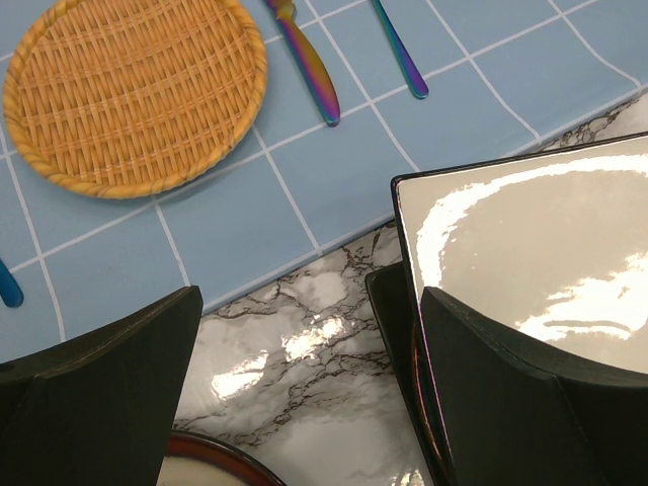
The depth of the square cream plate at (537, 243) is 20.0 cm.
Compared with the fingertips, the square cream plate at (537, 243) sits off to the side by 11.3 cm to the right.
